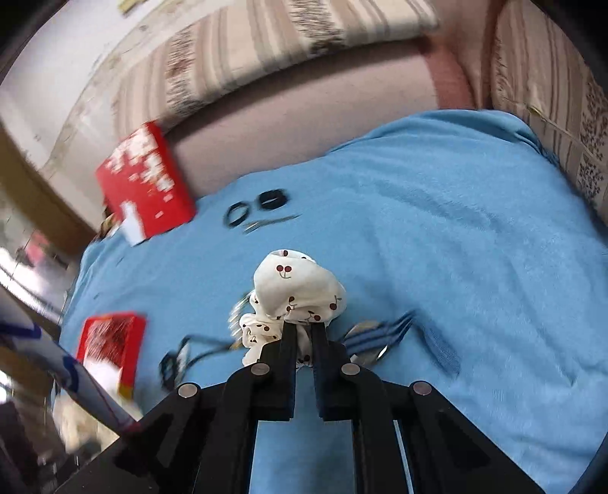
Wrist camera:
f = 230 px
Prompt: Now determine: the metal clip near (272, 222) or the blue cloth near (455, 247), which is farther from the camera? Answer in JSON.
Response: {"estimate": "metal clip"}

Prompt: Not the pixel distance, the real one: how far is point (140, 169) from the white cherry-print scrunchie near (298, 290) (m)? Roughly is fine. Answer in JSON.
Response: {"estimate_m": 0.45}

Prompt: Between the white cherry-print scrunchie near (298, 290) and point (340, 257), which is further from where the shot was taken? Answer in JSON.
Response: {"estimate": "point (340, 257)"}

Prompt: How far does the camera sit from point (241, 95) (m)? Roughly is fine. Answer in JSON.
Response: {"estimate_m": 0.35}

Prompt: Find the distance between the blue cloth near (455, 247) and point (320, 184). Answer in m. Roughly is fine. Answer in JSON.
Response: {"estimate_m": 0.21}

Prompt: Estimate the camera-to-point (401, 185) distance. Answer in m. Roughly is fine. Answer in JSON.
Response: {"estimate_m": 0.26}

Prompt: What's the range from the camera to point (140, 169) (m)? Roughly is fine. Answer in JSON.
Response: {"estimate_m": 0.37}

